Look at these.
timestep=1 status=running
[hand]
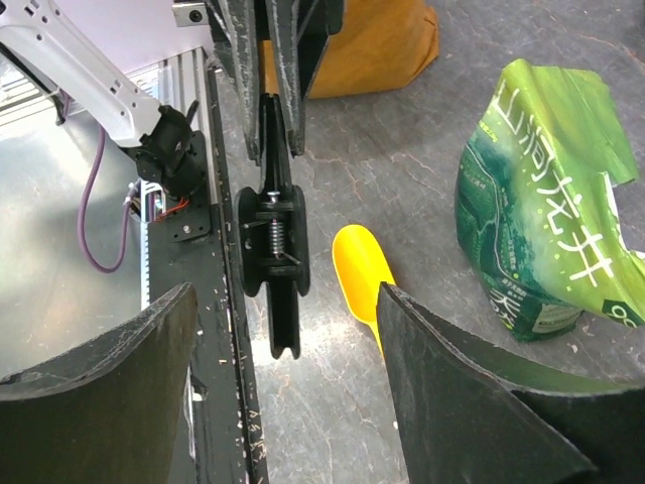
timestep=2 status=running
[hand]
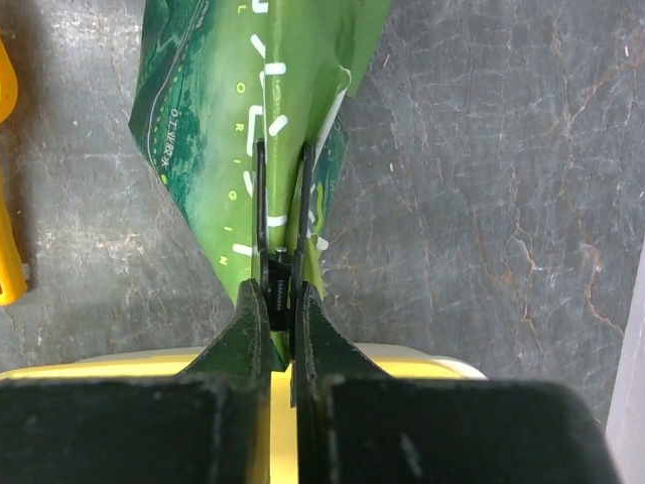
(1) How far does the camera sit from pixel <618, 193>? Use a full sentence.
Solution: Along the camera's viewing axis, pixel <618, 193> is 401 mm out.
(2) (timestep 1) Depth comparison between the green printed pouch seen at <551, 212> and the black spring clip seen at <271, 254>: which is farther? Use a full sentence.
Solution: In terms of distance to the camera, between the green printed pouch seen at <551, 212> and the black spring clip seen at <271, 254> the larger belongs to the green printed pouch.
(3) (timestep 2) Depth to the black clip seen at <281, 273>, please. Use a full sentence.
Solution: Measured from the camera, the black clip seen at <281, 273> is 141 mm away.
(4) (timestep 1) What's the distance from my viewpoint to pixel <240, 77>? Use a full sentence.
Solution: The z-distance from the camera to pixel <240, 77> is 148 mm.
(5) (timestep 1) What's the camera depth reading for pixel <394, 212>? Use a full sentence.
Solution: The camera sees pixel <394, 212> at a depth of 585 mm.
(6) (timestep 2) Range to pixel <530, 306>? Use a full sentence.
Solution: The distance from the camera to pixel <530, 306> is 402 mm.
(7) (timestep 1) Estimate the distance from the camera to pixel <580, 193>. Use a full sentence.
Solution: The image puts pixel <580, 193> at a depth of 339 mm.
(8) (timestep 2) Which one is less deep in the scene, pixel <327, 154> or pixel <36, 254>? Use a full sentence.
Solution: Of the two, pixel <327, 154> and pixel <36, 254>, the one nearest the camera is pixel <327, 154>.
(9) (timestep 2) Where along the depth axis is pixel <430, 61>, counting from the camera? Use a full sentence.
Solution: Measured from the camera, pixel <430, 61> is 339 mm away.
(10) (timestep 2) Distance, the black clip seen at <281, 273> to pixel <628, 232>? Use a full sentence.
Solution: Going straight from the black clip seen at <281, 273> to pixel <628, 232> covers 397 mm.
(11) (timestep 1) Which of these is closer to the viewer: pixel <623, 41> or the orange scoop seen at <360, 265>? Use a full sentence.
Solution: Of pixel <623, 41> and the orange scoop seen at <360, 265>, the lower depth value goes to the orange scoop seen at <360, 265>.
